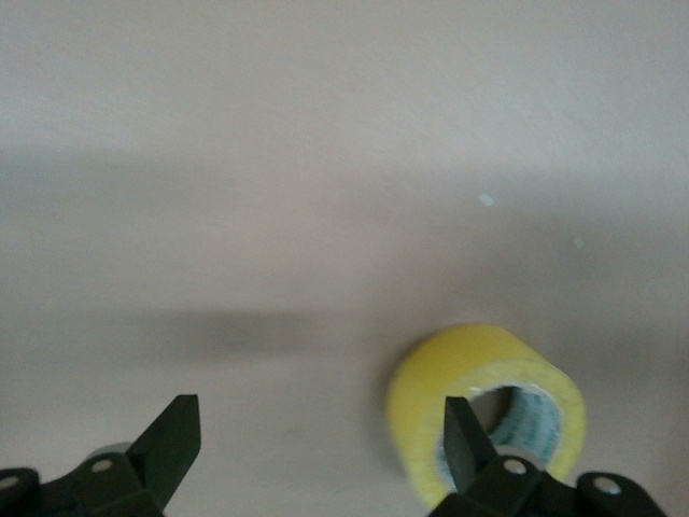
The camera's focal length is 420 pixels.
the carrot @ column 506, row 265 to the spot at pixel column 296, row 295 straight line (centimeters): Carrot not visible.
the tape depth value (centimeters): 21.8
the spot at pixel column 90, row 96 camera range (centimeters): 20.4
depth to the spot at pixel column 629, row 137 (centimeters): 25.4
